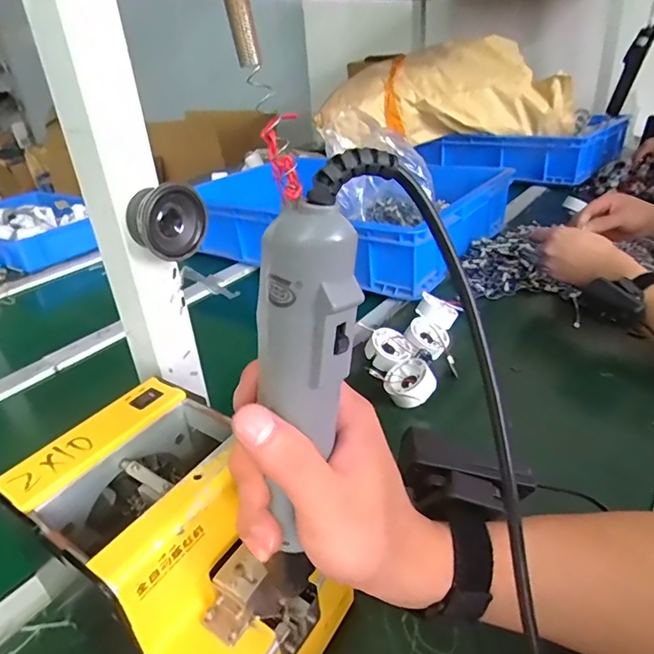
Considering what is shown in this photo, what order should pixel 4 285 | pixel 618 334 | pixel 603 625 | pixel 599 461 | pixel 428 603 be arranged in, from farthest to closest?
pixel 4 285 → pixel 618 334 → pixel 599 461 → pixel 603 625 → pixel 428 603

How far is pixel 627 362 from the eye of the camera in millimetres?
646

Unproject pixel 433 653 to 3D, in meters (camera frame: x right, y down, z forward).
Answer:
(0.072, 0.222, 0.324)

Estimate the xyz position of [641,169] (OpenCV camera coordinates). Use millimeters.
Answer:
(753, -378, 1143)

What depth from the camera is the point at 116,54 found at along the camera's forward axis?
12.07 inches

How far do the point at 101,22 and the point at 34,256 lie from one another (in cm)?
81.6

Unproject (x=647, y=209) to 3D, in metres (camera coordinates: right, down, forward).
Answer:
(0.497, -0.182, 0.740)

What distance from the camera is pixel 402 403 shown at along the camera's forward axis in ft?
1.742

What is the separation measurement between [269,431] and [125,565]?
0.382 feet

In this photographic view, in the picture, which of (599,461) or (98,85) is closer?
(98,85)

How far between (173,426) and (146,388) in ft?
0.114

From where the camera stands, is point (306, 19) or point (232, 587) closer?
point (232, 587)

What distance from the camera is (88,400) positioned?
101.5cm

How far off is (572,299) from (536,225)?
30.5cm

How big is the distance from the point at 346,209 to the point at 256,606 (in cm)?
74.6

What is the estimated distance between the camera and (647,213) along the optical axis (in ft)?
2.440

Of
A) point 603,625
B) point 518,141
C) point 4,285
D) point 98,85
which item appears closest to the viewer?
point 603,625

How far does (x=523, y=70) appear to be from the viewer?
1.238 meters

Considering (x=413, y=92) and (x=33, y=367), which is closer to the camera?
(x=33, y=367)

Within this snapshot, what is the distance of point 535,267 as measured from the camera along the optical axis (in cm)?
78.3

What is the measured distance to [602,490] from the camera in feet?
1.884

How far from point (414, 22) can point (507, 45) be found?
2.387ft

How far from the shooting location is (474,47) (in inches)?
50.09
